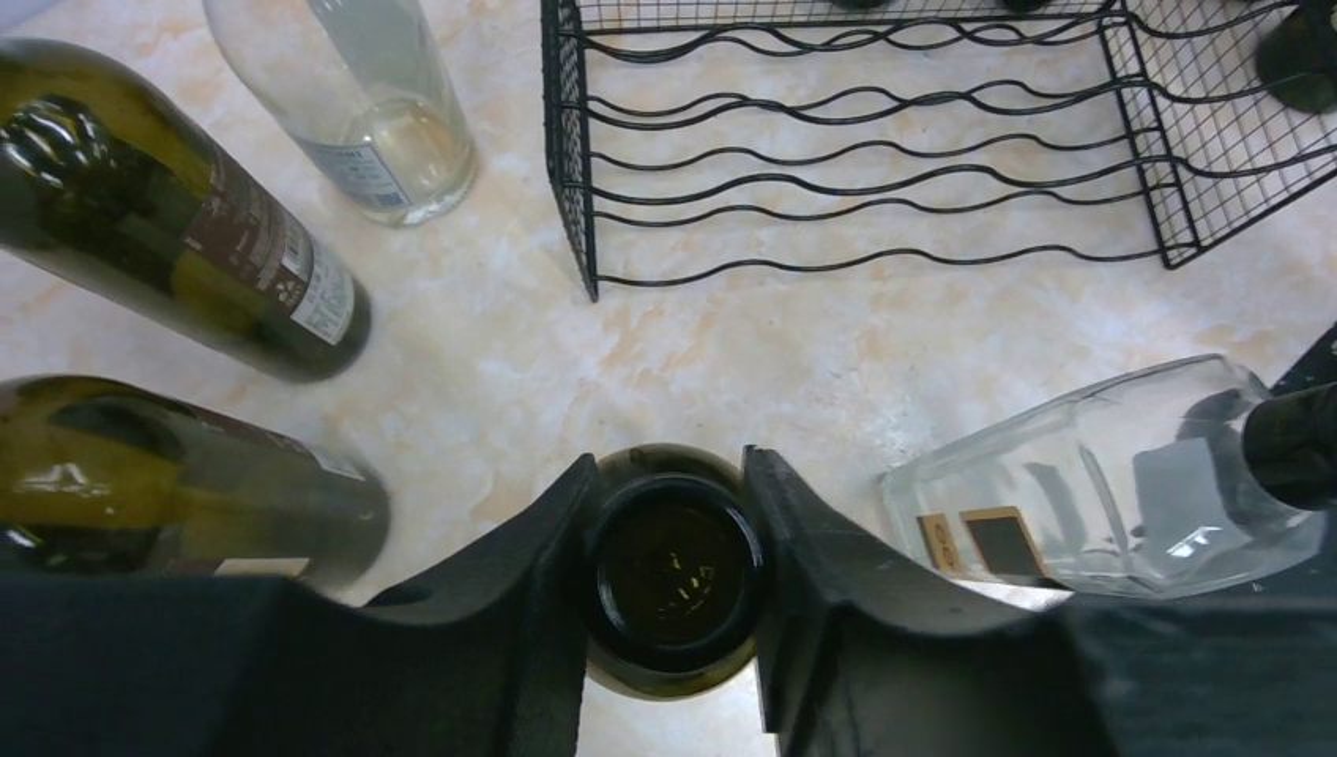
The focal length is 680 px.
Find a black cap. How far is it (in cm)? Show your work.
Position in the image: (1293, 421)
Edges: (1289, 395), (1289, 505)
Size in pixels = 505 - 395 = 110 px
Actual size ≈ 2.7 cm
Depth = focal length * actual size / size in pixels = 680 * 2.7 / 110 = 16.7 cm
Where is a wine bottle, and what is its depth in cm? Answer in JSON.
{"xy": [136, 212], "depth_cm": 23.0}
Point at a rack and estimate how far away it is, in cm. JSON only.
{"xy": [954, 133], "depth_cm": 45.1}
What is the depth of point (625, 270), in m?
0.419
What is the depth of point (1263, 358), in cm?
41.7
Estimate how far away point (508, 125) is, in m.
0.443
